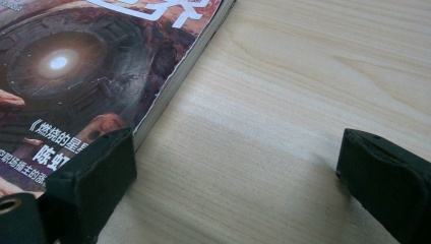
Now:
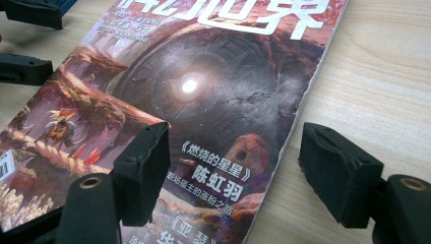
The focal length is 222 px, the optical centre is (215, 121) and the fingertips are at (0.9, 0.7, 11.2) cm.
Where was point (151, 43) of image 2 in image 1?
[25, 13]
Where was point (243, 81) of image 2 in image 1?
[116, 62]
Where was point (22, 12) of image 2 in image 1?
out of view
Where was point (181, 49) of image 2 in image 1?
[59, 24]
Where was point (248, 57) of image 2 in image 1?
[128, 39]
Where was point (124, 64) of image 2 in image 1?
out of view
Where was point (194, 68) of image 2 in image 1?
[69, 45]
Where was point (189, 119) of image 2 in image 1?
[49, 96]
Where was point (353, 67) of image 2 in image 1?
[226, 60]
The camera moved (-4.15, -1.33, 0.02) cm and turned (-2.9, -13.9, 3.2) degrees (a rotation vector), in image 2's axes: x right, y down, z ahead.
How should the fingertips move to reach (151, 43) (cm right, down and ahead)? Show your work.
In image 1: (25, 13)
Lens distortion: small
Corrected for the turn = (25, 13) rotated by (2.9, 13.9, -3.2) degrees = (96, 25)
Disparity in x = 96 − 151 = -55 px
Pixels from centre = 96 − 215 = -119 px
Depth = (focal length × move right − pixels from centre × move ahead) / disparity = (222 × (-4.15) − (-119) × 0.02) / (-55) = (-921.3 − (-2.38)) / (-55) = -918.92 / (-55) = 16.7 cm
Right of the camera = (x − centre x) × depth / focal length = (151 − 215) × 16.7 / 222 = -4.8 cm
Down from the camera = (y − centre y) × depth / focal length = (43 − 121) × 16.7 / 222 = -5.9 cm
Offset = (right, down, depth) − fingertips = (-4.8, -5.9, 16.7) − (0.9, 0.7, 11.2) = (-5.7, -6.6, 5.5) cm
Between the fingers? no
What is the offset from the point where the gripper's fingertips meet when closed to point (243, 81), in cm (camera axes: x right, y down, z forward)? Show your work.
In image 1: (116, 62)
Lens distortion: small
Corrected for the turn = (116, 62) rotated by (2.9, 13.9, -3.2) degrees = (171, 59)
Disparity in x = 171 − 243 = -72 px
Pixels from centre = 171 − 215 = -44 px
Depth = (focal length × move right − pixels from centre × move ahead) / disparity = (222 × (-4.15) − (-44) × 0.02) / (-72) = (-921.3 − (-0.88)) / (-72) = -920.42 / (-72) = 12.8 cm
Right of the camera = (x − centre x) × depth / focal length = (243 − 215) × 12.8 / 222 = 1.6 cm
Down from the camera = (y − centre y) × depth / focal length = (81 − 121) × 12.8 / 222 = -2.3 cm
Offset = (right, down, depth) − fingertips = (1.6, -2.3, 12.8) − (0.9, 0.7, 11.2) = (0.7, -3.0, 1.6) cm
Between the fingers? no
